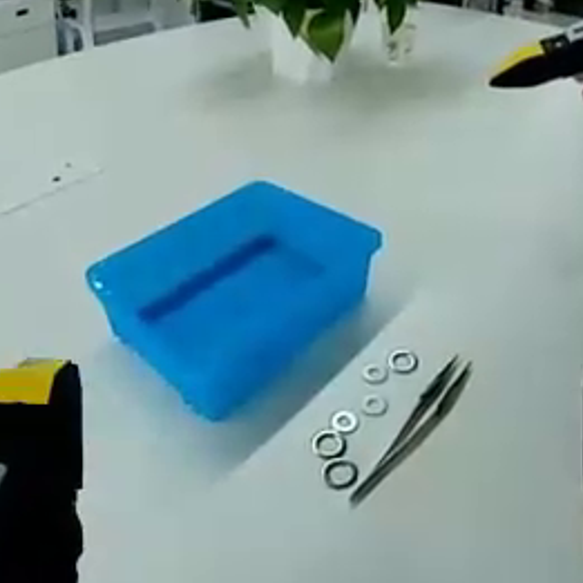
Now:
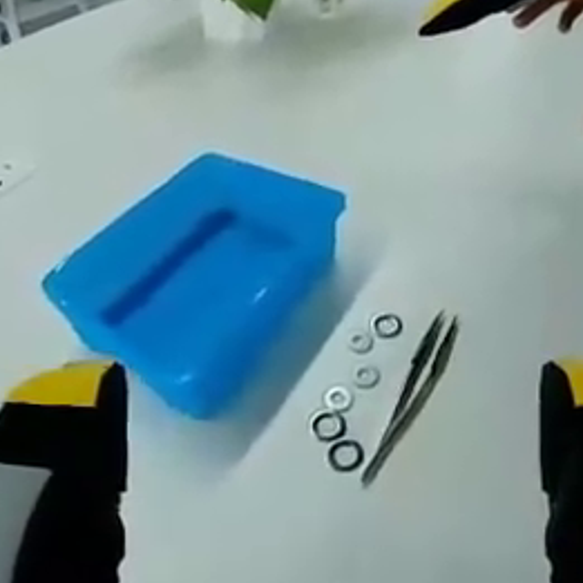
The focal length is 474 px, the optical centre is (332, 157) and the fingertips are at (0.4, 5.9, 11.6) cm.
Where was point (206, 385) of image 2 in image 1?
[222, 390]
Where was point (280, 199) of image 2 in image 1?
[321, 231]
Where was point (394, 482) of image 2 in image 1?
[387, 504]
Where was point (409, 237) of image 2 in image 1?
[441, 283]
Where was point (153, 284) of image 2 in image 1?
[190, 291]
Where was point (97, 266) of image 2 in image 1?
[140, 267]
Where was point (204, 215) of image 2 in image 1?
[248, 236]
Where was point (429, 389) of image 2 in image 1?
[433, 425]
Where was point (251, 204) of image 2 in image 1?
[293, 232]
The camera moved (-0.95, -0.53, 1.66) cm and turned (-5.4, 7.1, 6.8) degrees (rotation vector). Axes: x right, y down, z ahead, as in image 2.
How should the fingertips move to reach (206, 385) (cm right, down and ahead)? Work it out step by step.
Match in image 1: (222, 390)
Lens distortion: significant, but it mostly cancels in the depth
Corrected for the turn = (222, 390) rotated by (5.4, -7.1, -6.8) degrees = (190, 358)
Disparity in y = 358 - 385 = -27 px
Pixels from centre = 358 - 157 = 201 px
Depth = (focal length · move down - pixels from centre · move ahead) / disparity = (474 · (-0.53) - 201 · 1.66) / (-27) = (-251.22 - 333.66) / (-27) = -584.88 / (-27) = 21.7 cm
Right of the camera ≈ -6.5 cm
Down from the camera ≈ 11.7 cm
Offset = (right, down, depth) - fingertips = (-6.5, 11.7, 21.7) - (0.4, 5.9, 11.6) = (-6.9, 5.8, 10.1) cm
Would closing now pinch that exact spot? no
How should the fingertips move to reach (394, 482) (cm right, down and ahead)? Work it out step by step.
Match in image 1: (387, 504)
Lens distortion: too large to triangulate
Depth ≈ 19.0 cm
Right of the camera ≈ 3.0 cm
Down from the camera ≈ 15.9 cm
Offset = (right, down, depth) - fingertips = (3.0, 15.9, 19.0) - (0.4, 5.9, 11.6) = (2.6, 10.0, 7.4) cm
Would closing now pinch that exact spot? no
